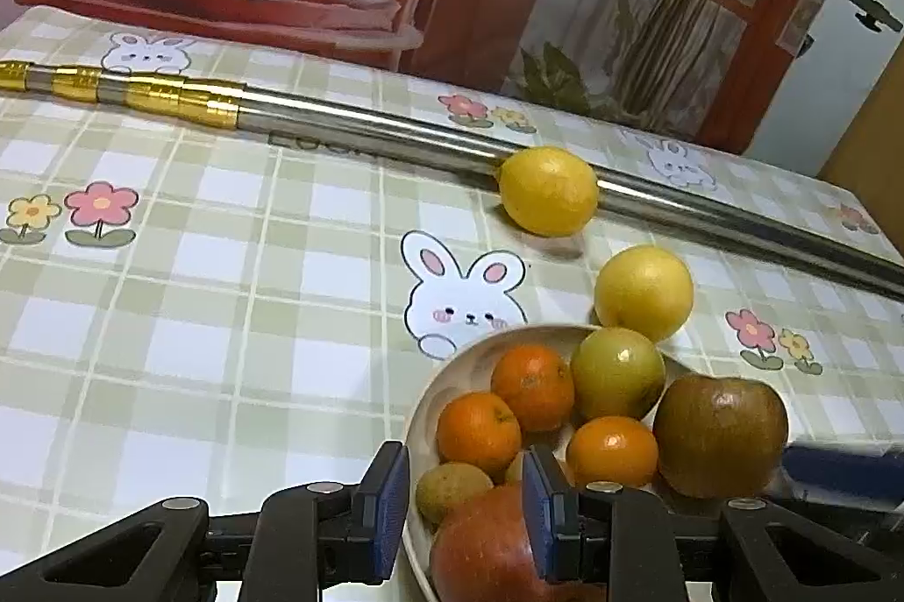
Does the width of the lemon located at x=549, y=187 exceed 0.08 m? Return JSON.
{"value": false}

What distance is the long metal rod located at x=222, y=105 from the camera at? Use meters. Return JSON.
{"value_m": 0.376}

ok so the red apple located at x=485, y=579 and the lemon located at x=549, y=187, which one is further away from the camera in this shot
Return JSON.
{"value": "lemon"}

